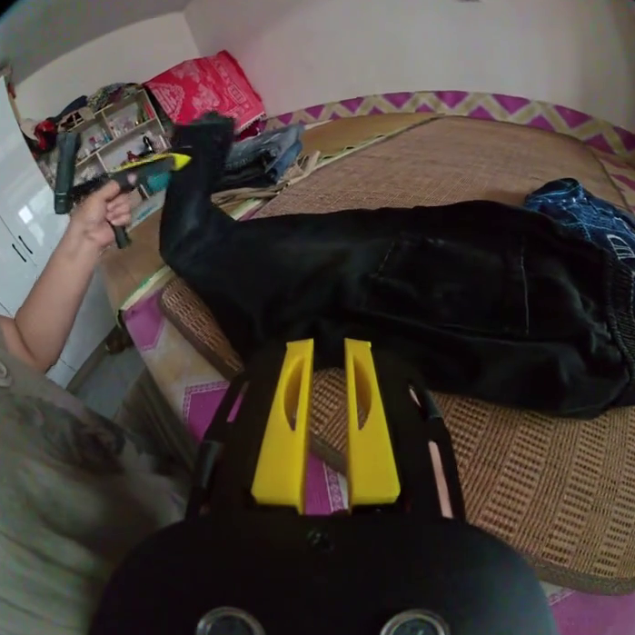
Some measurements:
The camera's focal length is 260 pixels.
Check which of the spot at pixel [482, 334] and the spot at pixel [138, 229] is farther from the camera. spot at pixel [138, 229]
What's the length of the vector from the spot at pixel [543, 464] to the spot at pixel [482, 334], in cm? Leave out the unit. 14.1
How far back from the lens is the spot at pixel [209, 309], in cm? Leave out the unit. 41.8
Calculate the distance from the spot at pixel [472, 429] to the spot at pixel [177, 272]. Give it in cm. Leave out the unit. 63.6
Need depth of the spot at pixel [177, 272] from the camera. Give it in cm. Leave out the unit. 55.9
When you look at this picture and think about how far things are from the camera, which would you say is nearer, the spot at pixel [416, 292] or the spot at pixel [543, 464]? spot at pixel [543, 464]
